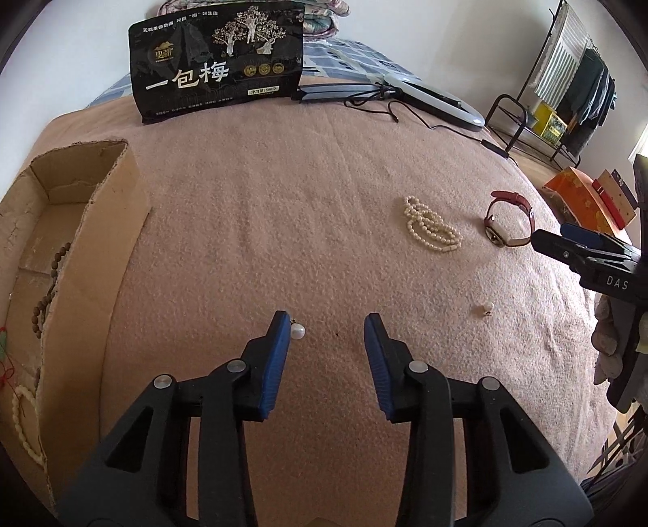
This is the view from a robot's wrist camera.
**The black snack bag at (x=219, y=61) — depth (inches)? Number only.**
8.9

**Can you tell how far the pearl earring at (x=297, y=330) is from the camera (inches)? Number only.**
5.2

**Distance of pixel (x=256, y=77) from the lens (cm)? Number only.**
26.4

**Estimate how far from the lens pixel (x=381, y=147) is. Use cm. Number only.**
26.7

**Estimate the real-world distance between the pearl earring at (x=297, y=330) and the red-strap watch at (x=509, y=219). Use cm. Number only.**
28.5

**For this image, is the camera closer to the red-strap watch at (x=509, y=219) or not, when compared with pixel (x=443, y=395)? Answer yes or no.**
no

